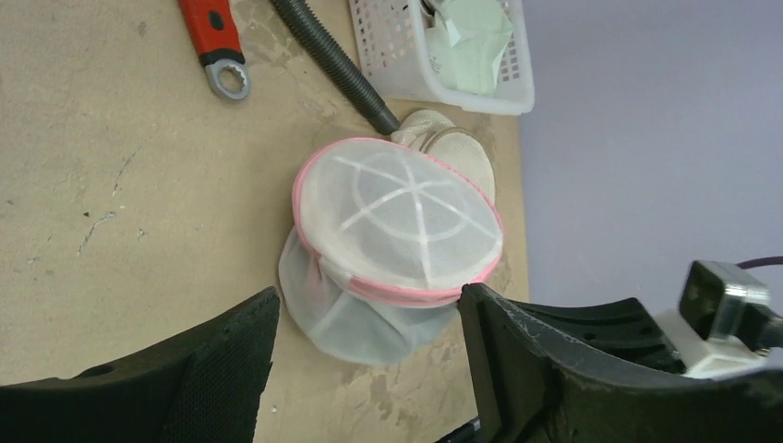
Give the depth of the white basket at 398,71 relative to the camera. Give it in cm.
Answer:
37 cm, roughly.
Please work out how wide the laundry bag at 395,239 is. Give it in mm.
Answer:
Just about 150 mm.
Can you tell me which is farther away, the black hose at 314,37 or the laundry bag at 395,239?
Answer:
The black hose.
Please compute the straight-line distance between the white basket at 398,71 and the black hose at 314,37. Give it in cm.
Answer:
Approximately 8 cm.
